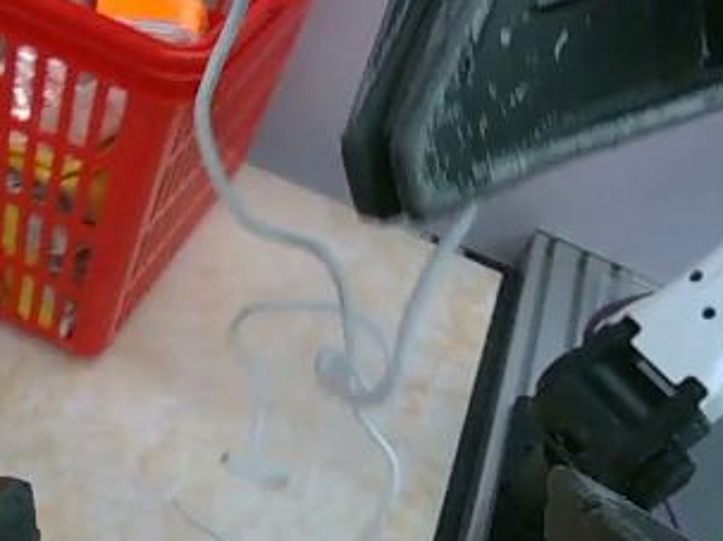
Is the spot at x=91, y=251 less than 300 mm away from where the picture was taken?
No

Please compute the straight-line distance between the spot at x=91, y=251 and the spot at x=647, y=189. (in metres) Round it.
About 0.49 m.

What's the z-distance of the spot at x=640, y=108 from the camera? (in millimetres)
Roughly 151 mm.

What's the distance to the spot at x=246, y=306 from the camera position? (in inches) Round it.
Depth: 26 in.

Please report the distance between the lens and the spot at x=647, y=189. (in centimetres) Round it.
About 80 cm from the camera.

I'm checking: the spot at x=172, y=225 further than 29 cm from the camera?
Yes

